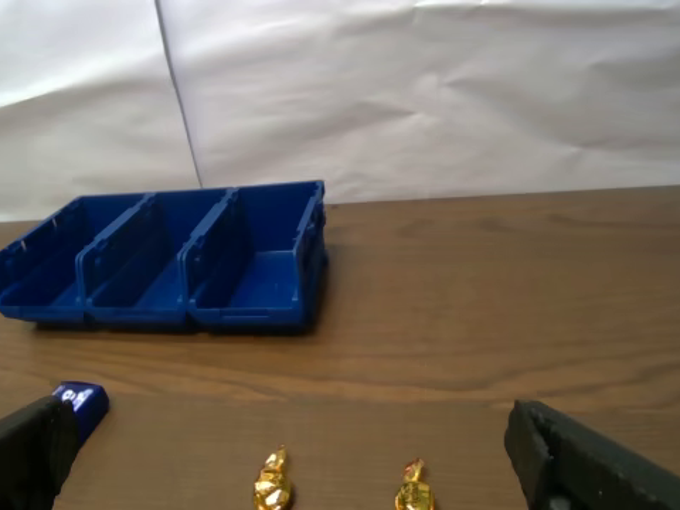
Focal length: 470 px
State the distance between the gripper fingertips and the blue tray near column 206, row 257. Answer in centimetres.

~32.6 cm

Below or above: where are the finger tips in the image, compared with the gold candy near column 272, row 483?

above

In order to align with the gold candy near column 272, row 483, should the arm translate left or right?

left

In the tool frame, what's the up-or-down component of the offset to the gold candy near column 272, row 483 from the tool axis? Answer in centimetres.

down: 16.8 cm

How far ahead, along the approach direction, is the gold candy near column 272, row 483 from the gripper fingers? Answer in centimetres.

~10.1 cm

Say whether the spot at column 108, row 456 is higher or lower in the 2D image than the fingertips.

lower

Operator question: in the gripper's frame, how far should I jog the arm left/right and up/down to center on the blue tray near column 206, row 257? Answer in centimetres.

left: 8.6 cm / down: 12.1 cm

